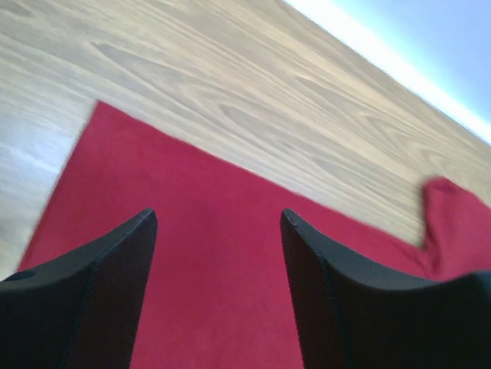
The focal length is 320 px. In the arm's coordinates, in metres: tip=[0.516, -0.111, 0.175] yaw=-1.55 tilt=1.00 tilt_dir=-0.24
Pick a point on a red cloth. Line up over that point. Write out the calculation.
Red cloth: pixel (217, 306)
Going straight down, the gripper lands at: (162, 209)
Offset right in the picture ≈ 0.052 m
Offset up in the picture ≈ -0.092 m
Picture right, in the arm's axes = (cos(yaw), sin(yaw)) = (cos(-1.55), sin(-1.55)) = (0.021, -1.000)
Picture up, in the arm's axes = (-sin(yaw), cos(yaw)) = (1.000, 0.021)
Move = offset right × picture right + offset up × picture up = 0.052 × (0.021, -1.000) + (-0.092) × (1.000, 0.021) = (-0.091, -0.054) m
New position = tip + move = (0.516, -0.111) + (-0.091, -0.054) = (0.425, -0.165) m
Distance to move = √((-0.091)² + (-0.054)²) = 0.106 m
Lined up before moving (within 0.02 m)? 0.106 ≥ 0.02, so no
